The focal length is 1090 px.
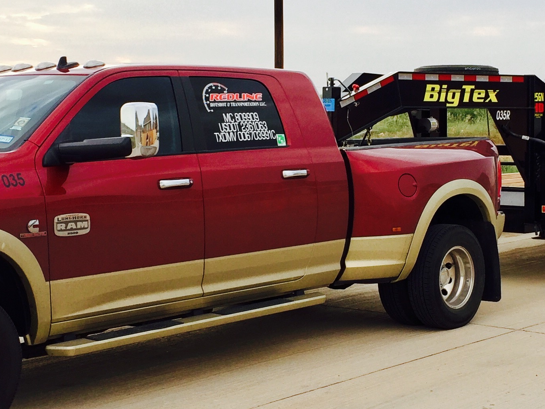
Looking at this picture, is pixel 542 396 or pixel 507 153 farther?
pixel 507 153

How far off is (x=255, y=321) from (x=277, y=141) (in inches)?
90.8

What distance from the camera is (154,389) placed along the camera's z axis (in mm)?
6722

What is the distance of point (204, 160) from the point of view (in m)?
6.66

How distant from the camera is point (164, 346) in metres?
8.06

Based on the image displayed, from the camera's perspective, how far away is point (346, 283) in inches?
310

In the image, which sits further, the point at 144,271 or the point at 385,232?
the point at 385,232

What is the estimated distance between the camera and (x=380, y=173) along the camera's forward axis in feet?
25.5

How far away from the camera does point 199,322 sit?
257 inches

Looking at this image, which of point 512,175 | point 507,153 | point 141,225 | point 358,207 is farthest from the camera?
point 512,175

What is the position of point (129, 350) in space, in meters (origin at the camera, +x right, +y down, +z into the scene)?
(-1.03, 1.05, 7.94)

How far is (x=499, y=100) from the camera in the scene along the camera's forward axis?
1034 centimetres

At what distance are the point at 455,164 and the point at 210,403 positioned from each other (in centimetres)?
303

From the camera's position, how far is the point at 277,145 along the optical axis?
716 cm

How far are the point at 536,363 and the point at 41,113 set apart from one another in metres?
3.56

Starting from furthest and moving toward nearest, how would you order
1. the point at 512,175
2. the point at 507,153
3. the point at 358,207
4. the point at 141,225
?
the point at 512,175
the point at 507,153
the point at 358,207
the point at 141,225

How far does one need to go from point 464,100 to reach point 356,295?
214 cm

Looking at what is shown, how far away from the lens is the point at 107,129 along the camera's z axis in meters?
6.30

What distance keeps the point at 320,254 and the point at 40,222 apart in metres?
2.24

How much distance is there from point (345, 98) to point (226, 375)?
4.00 m

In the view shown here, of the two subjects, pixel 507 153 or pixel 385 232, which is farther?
pixel 507 153

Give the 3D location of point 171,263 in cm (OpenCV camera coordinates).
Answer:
(-59, 34, 642)

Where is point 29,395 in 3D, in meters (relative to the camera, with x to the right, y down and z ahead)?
(-1.46, 1.15, 6.68)
